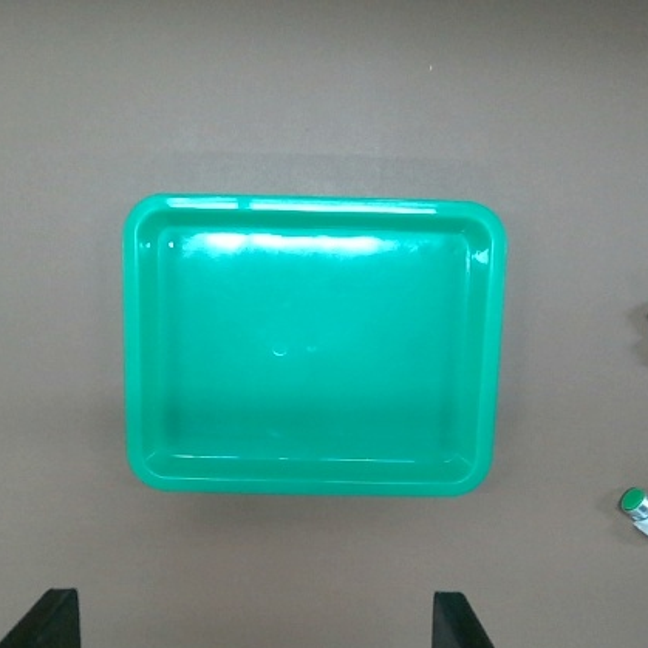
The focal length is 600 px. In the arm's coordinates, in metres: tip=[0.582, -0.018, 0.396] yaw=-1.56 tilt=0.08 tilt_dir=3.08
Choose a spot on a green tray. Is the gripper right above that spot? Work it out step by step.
Green tray: pixel (313, 367)
Going straight down, the gripper lands at: (286, 373)
Offset right in the picture ≈ 0.025 m
Offset up in the picture ≈ 0.006 m
Picture right, in the arm's axes = (cos(yaw), sin(yaw)) = (cos(-1.56), sin(-1.56)) = (0.011, -1.000)
Picture up, in the arm's axes = (-sin(yaw), cos(yaw)) = (1.000, 0.011)
Move = offset right * picture right + offset up * picture up = 0.025 * (0.011, -1.000) + 0.006 * (1.000, 0.011) = (0.006, -0.025) m
New position = tip + move = (0.582, -0.018) + (0.006, -0.025) = (0.588, -0.043) m
Length of the move = sqrt(0.006^2 + (-0.025)^2) = 0.026 m
Lined up (within 0.02 m)? 0.026 >= 0.02, so no
